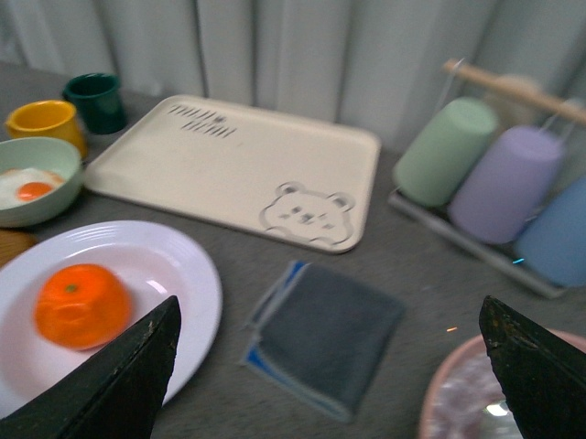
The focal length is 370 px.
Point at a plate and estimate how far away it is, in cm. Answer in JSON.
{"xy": [179, 275], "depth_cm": 38.3}
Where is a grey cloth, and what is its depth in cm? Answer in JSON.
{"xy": [325, 334], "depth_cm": 34.6}
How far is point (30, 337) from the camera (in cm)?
32.9
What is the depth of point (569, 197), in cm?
33.3
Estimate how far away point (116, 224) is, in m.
0.419
